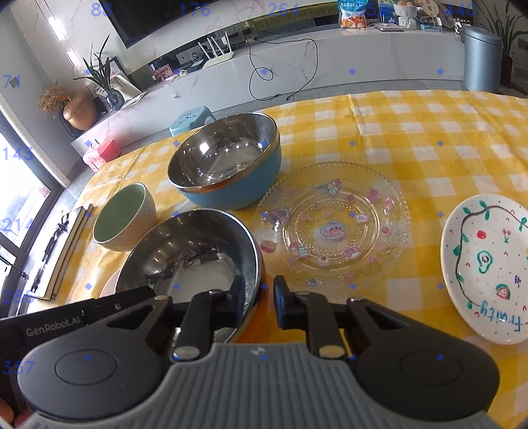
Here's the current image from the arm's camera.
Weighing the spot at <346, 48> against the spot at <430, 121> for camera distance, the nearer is the spot at <430, 121>.
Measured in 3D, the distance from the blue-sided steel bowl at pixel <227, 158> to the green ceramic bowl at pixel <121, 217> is 17.4 cm.
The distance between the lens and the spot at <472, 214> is 16.8 cm.
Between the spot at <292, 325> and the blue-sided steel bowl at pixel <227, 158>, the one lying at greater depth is the blue-sided steel bowl at pixel <227, 158>.
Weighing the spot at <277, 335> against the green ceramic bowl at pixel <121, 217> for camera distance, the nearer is the spot at <277, 335>.
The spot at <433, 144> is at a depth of 24.2 cm.
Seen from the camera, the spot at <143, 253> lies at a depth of 18.5 cm.
